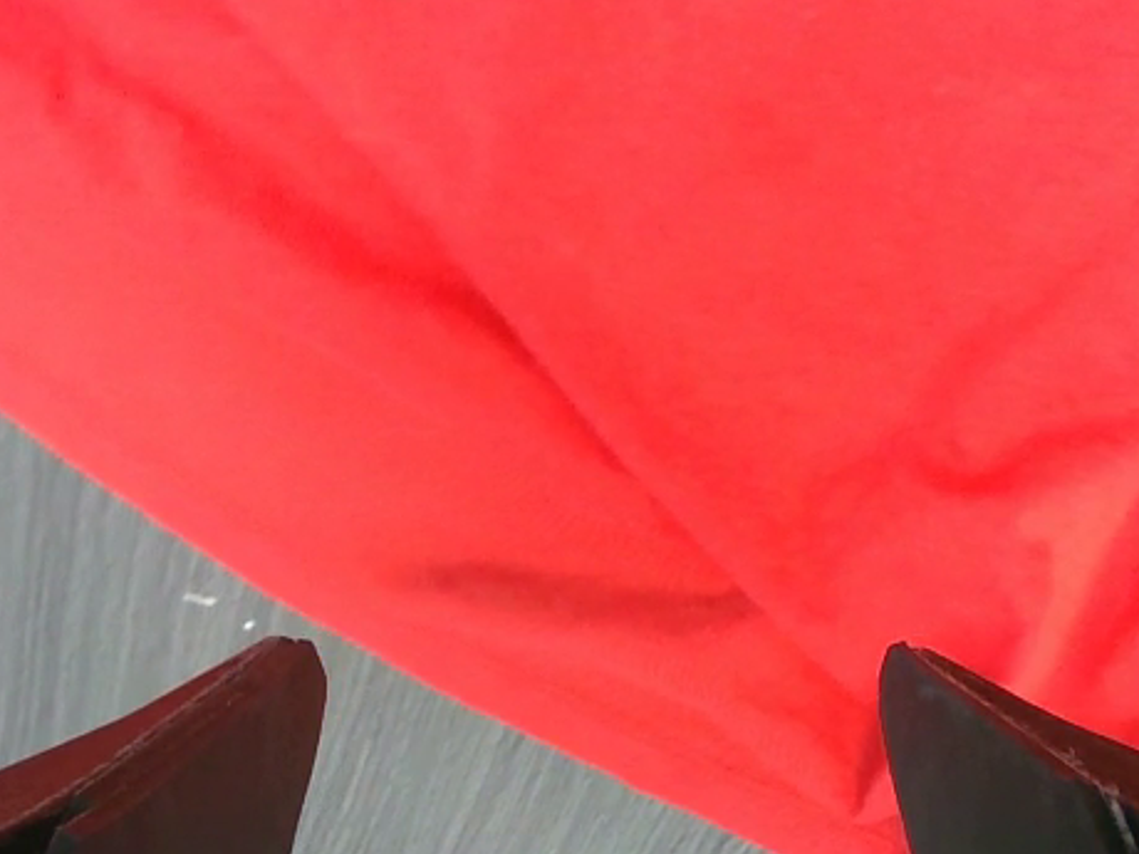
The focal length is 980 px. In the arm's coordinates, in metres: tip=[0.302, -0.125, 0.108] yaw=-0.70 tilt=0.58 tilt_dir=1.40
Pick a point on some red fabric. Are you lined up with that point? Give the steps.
Red fabric: at (649, 332)
Where the gripper would land: (714, 492)
Offset right in the image: about -0.017 m
Offset up in the image: about 0.034 m
Image right, in the arm's axes = (cos(yaw), sin(yaw)) = (cos(-0.70), sin(-0.70)) = (0.765, -0.644)
Image up, in the arm's axes = (-sin(yaw), cos(yaw)) = (0.644, 0.765)
Move = offset right * image right + offset up * image up = -0.017 * (0.765, -0.644) + 0.034 * (0.644, 0.765) = (0.009, 0.037) m
New position = tip + move = (0.302, -0.125) + (0.009, 0.037) = (0.311, -0.088) m
Distance to move = sqrt(0.009^2 + 0.037^2) = 0.038 m
Lined up (within 0.02 m)? 0.038 >= 0.02, so no
